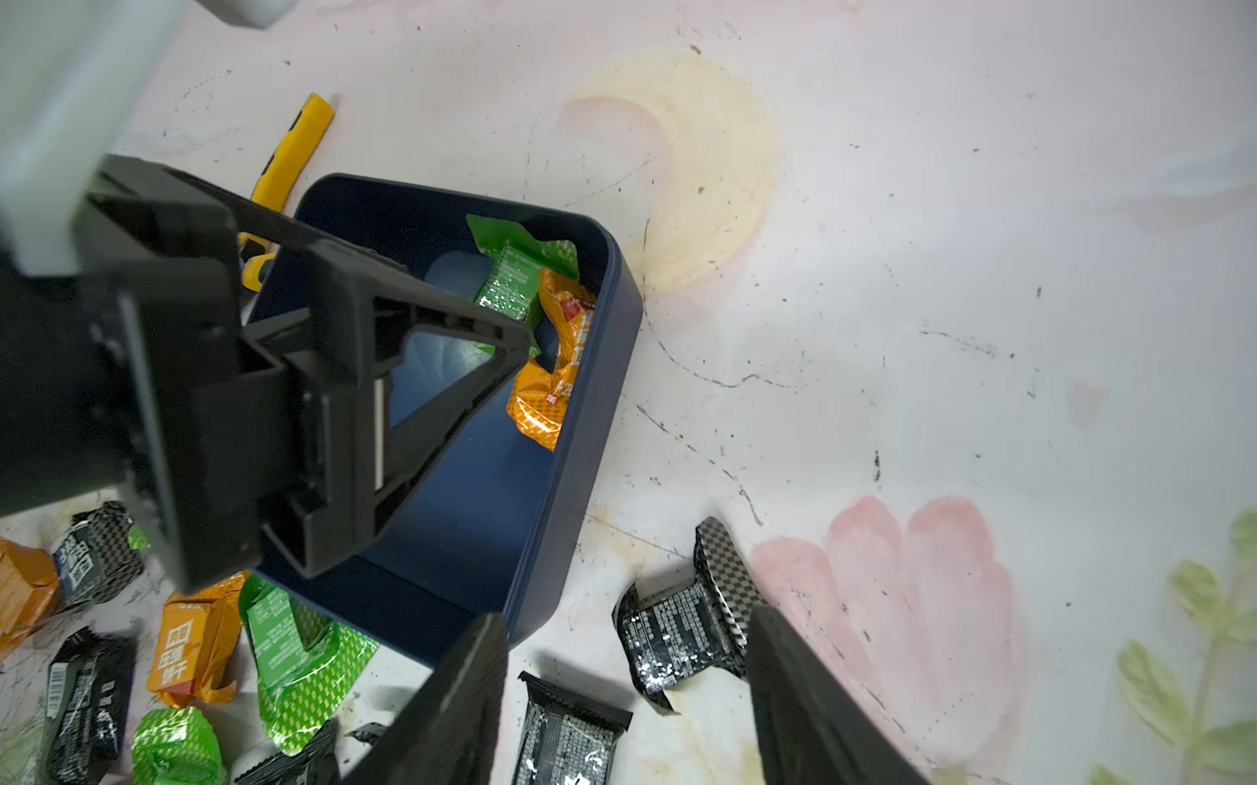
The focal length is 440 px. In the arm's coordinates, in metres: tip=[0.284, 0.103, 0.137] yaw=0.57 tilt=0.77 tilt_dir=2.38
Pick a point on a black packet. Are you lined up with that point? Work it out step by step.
Black packet: at (679, 633)
Going straight down, the gripper lands at: (679, 572)
Gap right in the picture ≈ 0.000 m
Gap up in the picture ≈ -0.022 m
Picture right, in the arm's axes = (cos(yaw), sin(yaw)) = (cos(0.57), sin(0.57)) = (0.842, 0.540)
Picture up, in the arm's axes = (-sin(yaw), cos(yaw)) = (-0.540, 0.842)
Move = gap right · picture right + gap up · picture up = 0.000 · (0.842, 0.540) + (-0.022) · (-0.540, 0.842) = (0.012, -0.019) m
New position = tip + move = (0.284, 0.103) + (0.012, -0.019) = (0.296, 0.084) m
Length of the move = √(0.012² + (-0.019)²) = 0.022 m
Lined up (within 0.02 m)? 0.022 ≥ 0.02, so no
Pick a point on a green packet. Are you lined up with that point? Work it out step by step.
Green packet: at (517, 271)
Going straight down, the gripper lands at: (679, 572)
Gap right in the picture ≈ -0.082 m
Gap up in the picture ≈ 0.144 m
Picture right, in the arm's axes = (cos(yaw), sin(yaw)) = (cos(0.57), sin(0.57)) = (0.842, 0.540)
Picture up, in the arm's axes = (-sin(yaw), cos(yaw)) = (-0.540, 0.842)
Move = gap right · picture right + gap up · picture up = -0.082 · (0.842, 0.540) + 0.144 · (-0.540, 0.842) = (-0.147, 0.077) m
New position = tip + move = (0.284, 0.103) + (-0.147, 0.077) = (0.137, 0.180) m
Length of the move = √((-0.147)² + 0.077²) = 0.166 m
Lined up (within 0.02 m)? 0.166 ≥ 0.02, so no
